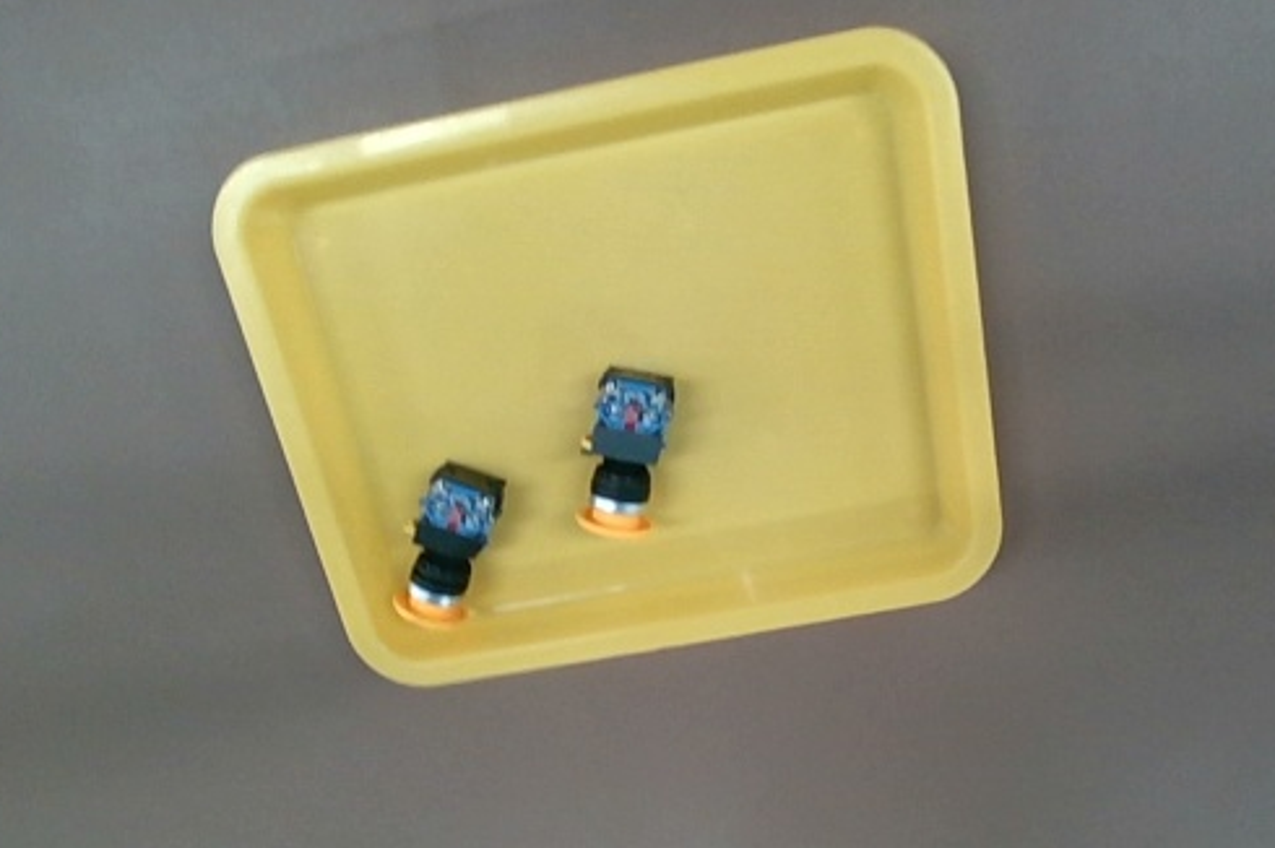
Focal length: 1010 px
The real-world width of the yellow tray is close to 33.7 cm.
Measured from the camera, the yellow tray is 47.2 cm away.
